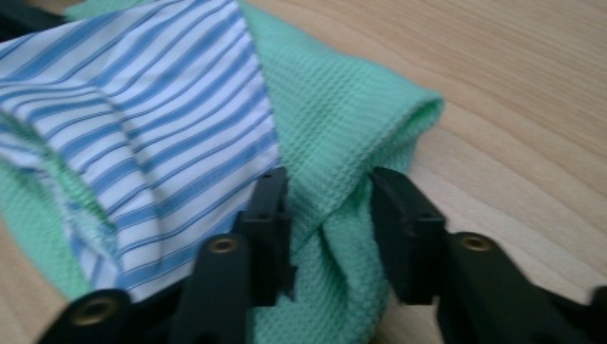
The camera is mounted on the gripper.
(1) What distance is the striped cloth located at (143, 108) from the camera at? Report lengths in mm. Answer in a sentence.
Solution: The scene depth at the striped cloth located at (143, 108) is 105 millimetres.
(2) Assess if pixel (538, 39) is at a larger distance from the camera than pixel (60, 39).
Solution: yes
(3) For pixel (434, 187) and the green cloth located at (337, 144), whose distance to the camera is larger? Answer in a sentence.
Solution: Of the pair pixel (434, 187) and the green cloth located at (337, 144), the one farther out is pixel (434, 187).
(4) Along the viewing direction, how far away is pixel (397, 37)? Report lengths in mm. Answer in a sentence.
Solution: Judging by eye, pixel (397, 37) is 143 millimetres from the camera.
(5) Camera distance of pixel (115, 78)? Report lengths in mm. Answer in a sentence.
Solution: The scene depth at pixel (115, 78) is 111 millimetres.
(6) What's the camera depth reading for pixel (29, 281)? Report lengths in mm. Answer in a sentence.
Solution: The distance from the camera to pixel (29, 281) comes out to 101 millimetres.
